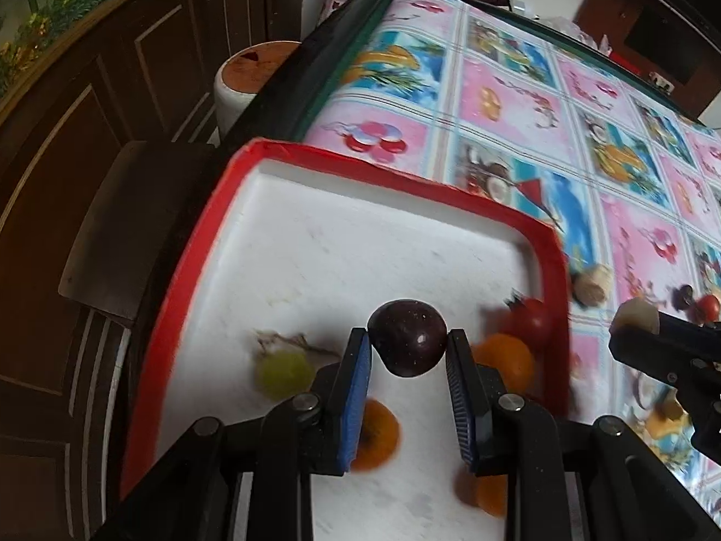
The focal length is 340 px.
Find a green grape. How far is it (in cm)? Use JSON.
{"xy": [285, 373], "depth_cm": 12.9}
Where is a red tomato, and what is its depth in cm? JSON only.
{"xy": [528, 319], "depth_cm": 16.7}
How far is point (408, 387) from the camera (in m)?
0.159
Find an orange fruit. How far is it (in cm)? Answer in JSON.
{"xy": [501, 351], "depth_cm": 15.0}
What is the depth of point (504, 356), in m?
0.148
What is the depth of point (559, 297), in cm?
18.6
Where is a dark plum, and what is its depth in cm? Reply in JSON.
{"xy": [407, 331], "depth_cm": 10.9}
